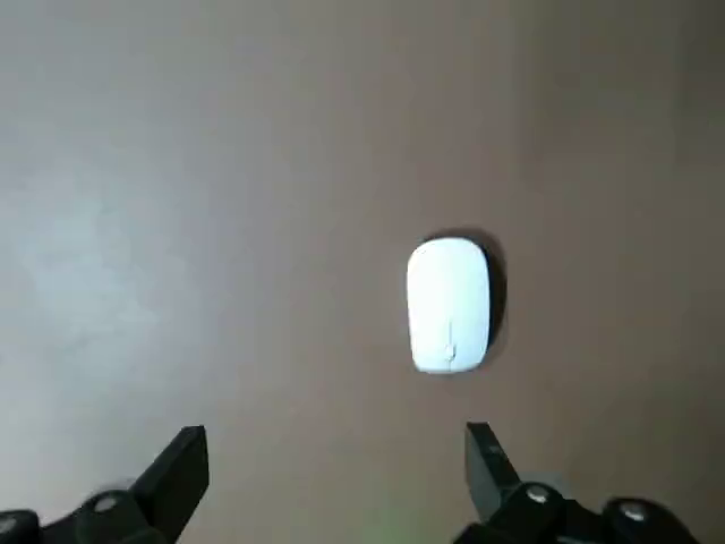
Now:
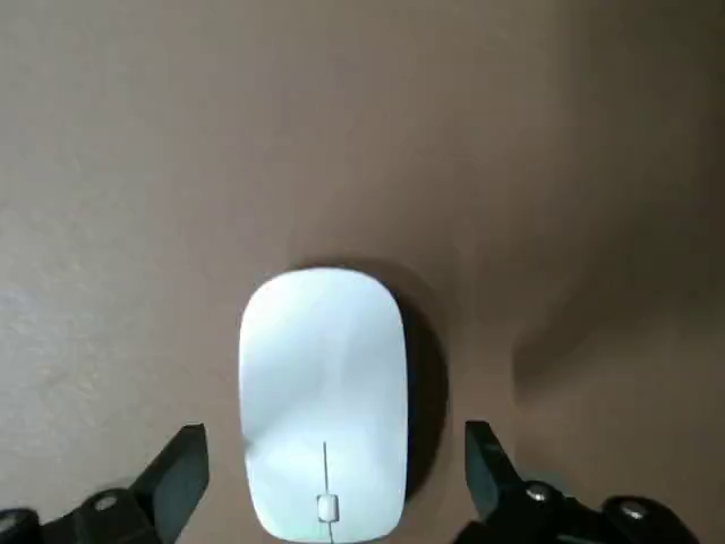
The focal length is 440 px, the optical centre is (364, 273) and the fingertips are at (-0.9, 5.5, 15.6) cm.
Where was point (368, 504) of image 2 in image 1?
[469, 349]
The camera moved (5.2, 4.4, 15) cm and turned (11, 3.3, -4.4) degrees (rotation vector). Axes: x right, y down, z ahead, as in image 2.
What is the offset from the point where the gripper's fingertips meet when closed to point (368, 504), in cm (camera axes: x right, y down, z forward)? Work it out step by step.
Match in image 1: (469, 349)
Lens distortion: small
Corrected for the turn = (469, 349) rotated by (-11, -3.3, 4.4) degrees = (438, 446)
Disparity in x = 438 - 368 = 70 px
Pixels from centre = 438 - 364 = 74 px
Depth = (focal length * move right - pixels from centre * move ahead) / disparity = (440 * 5.2 - 74 * 15) / 70 = (2288 - 1110) / 70 = 1178 / 70 = 16.8 cm
Right of the camera = (x - centre x) * depth / focal length = (368 - 364) * 16.8 / 440 = 0.2 cm
Down from the camera = (y - centre y) * depth / focal length = (504 - 273) * 16.8 / 440 = 8.8 cm
Offset = (right, down, depth) - fingertips = (0.2, 8.8, 16.8) - (-0.9, 5.5, 15.6) = (1.1, 3.3, 1.2) cm
Between the fingers? no
